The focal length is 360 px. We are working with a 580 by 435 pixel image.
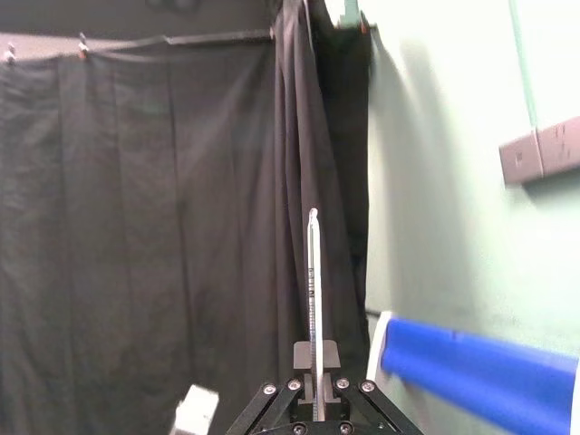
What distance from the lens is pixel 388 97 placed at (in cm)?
121.0

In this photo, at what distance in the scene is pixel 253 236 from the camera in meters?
1.168

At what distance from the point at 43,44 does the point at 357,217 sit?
2.759 metres

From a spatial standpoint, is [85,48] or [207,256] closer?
[207,256]

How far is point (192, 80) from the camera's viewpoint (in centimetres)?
124.3

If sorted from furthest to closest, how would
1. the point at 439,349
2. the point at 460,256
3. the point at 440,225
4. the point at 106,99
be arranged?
the point at 106,99
the point at 440,225
the point at 460,256
the point at 439,349

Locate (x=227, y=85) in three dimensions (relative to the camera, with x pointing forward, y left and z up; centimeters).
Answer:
(124.2, 22.9, 48.1)

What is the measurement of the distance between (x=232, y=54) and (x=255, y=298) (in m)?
0.851

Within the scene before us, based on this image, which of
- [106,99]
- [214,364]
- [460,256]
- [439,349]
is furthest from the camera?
[106,99]

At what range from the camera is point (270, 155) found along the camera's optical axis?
1.195m

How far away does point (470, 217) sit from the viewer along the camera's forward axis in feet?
2.850

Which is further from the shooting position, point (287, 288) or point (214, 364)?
point (214, 364)

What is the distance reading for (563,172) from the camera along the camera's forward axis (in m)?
0.641

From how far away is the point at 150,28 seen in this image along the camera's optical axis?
8.871 feet

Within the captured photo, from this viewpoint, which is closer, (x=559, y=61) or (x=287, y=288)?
(x=559, y=61)

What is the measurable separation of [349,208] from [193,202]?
51.9 centimetres

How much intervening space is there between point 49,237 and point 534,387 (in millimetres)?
1354

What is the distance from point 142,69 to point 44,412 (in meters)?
1.171

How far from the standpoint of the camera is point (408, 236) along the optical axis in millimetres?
1134

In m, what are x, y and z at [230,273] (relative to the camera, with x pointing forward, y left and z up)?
(1.169, 0.206, -0.164)

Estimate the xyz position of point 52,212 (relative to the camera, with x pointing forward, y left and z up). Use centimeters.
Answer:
(119.1, 81.3, 3.6)

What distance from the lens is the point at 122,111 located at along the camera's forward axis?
1.224 meters

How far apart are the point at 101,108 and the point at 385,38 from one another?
1.007 meters
